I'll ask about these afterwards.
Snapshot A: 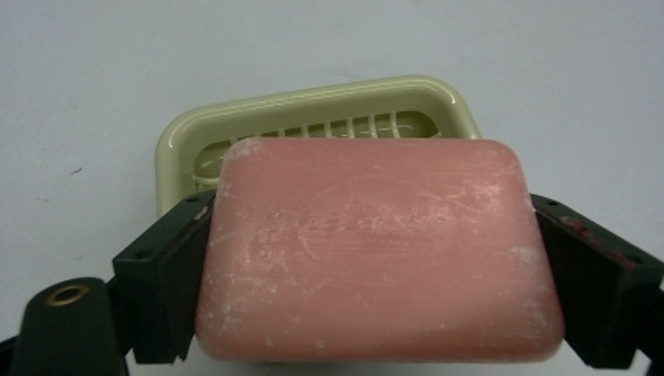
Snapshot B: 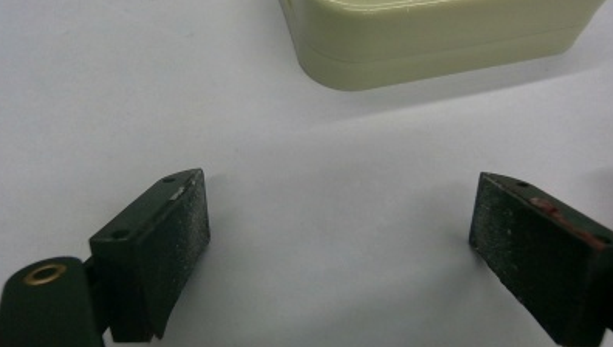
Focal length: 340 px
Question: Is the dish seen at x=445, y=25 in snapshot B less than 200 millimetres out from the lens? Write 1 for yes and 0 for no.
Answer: 1

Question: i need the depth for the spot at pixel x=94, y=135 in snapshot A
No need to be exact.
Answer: Depth: 158 millimetres.

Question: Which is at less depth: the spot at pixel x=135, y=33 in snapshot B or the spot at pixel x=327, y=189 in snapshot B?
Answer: The spot at pixel x=327, y=189 in snapshot B, it seems.

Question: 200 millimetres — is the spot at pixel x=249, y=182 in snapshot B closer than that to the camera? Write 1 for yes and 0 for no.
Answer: 1

